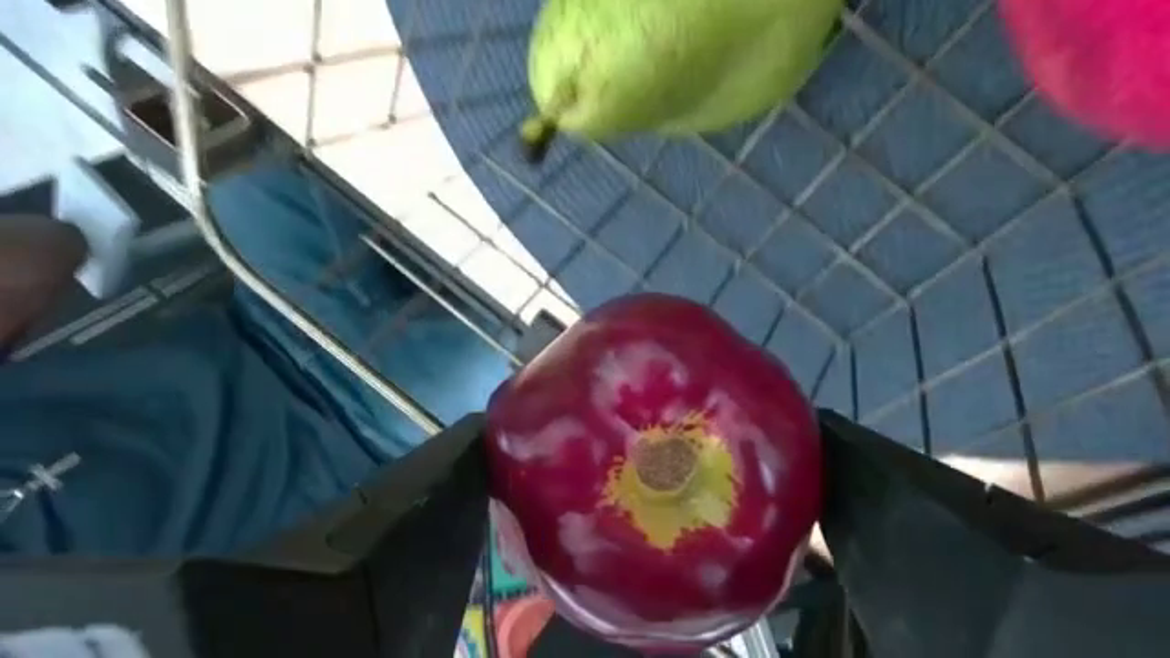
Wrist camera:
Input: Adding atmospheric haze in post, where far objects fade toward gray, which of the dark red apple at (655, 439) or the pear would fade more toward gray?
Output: the pear
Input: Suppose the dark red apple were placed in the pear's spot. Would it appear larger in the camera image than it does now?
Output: no
